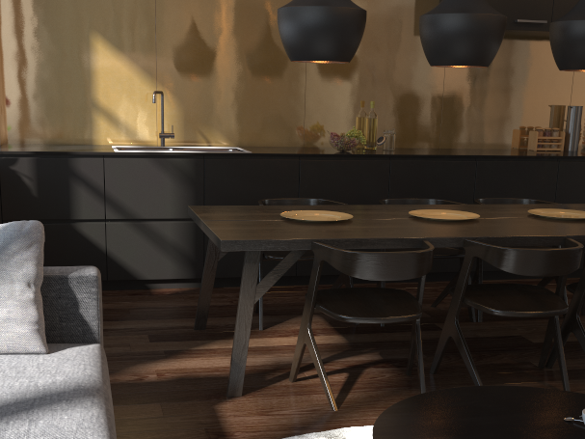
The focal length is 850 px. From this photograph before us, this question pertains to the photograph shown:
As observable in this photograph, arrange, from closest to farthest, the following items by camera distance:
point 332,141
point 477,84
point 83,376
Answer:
point 83,376, point 332,141, point 477,84

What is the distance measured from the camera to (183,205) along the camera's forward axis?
5517mm

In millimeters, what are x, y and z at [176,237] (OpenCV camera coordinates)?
(-750, 120, 5534)

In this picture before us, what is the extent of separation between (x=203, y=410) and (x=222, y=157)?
2432 millimetres

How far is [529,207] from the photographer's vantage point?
15.9 feet

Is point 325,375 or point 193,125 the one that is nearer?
point 325,375

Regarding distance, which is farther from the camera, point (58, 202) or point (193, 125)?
point (193, 125)

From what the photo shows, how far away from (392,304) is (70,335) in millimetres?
1413

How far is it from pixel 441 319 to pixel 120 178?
217cm

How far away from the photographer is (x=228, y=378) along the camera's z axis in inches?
142

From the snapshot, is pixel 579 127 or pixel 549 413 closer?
pixel 549 413

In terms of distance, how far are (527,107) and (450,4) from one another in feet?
9.44

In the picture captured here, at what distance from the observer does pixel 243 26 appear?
6152 mm

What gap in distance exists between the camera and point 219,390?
367cm

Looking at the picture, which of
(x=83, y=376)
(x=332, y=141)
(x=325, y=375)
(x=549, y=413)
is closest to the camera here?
(x=549, y=413)

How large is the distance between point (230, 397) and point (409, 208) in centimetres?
161

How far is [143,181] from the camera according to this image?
5.43 meters

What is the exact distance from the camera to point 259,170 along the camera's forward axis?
18.4ft

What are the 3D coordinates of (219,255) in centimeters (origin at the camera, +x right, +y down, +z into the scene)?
(-39, 19, 455)

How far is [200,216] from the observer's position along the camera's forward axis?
13.6 feet

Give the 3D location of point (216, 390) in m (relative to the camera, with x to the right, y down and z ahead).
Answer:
(-0.33, 0.75, 3.67)

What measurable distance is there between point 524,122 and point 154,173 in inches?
119

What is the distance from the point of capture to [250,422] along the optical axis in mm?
3315
